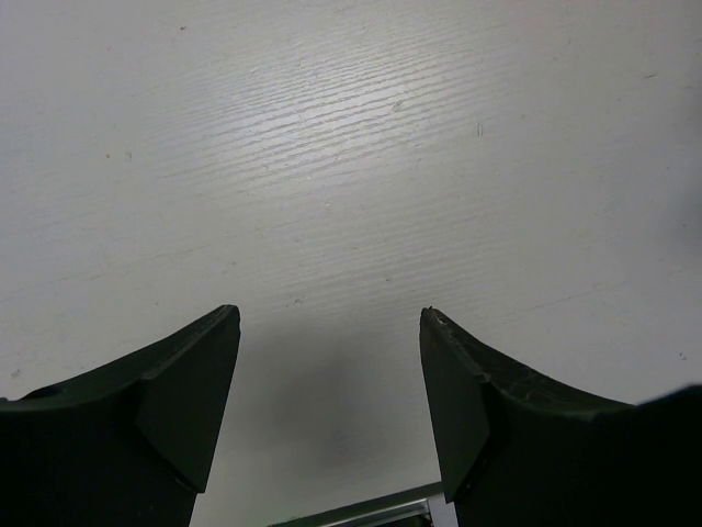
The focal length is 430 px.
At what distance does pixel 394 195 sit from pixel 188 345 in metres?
0.17

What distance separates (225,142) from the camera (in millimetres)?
239

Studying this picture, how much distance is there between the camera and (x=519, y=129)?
0.800ft

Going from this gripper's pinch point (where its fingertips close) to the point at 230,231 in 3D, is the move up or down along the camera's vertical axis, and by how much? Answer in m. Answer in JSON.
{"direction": "up", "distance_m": 0.038}

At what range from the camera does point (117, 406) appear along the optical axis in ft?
0.24

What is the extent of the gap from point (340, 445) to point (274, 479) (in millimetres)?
46

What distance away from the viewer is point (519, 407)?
6.5 cm

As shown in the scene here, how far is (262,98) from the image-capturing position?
237 mm

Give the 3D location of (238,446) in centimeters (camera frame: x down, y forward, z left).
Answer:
(10.8, 26.0, 6.3)

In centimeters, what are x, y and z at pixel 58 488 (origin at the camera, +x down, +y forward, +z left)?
(3.1, 6.1, 4.1)

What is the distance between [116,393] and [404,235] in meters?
0.19

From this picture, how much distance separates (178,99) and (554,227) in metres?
0.23

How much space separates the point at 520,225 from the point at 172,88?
211 mm

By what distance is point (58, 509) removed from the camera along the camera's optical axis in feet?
0.20

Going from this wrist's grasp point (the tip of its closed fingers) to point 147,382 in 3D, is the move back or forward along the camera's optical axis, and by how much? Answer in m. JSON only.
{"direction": "back", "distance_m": 0.067}

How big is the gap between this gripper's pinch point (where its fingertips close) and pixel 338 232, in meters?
0.10

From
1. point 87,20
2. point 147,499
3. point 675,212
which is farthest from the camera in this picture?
point 675,212

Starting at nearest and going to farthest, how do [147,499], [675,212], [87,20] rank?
[147,499] < [87,20] < [675,212]

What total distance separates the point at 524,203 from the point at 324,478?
20.4cm

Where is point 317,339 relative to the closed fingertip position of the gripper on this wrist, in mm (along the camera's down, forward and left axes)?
(26, 104, 9)

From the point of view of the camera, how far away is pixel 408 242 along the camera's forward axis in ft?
0.82

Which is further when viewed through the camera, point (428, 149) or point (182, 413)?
point (428, 149)

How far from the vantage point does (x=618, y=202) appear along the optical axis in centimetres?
25.1

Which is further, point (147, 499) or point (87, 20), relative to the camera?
point (87, 20)

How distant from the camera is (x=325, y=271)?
9.81 inches

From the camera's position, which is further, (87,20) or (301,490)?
(301,490)

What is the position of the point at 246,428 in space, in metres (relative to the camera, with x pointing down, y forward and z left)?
(0.097, 0.259, 0.058)
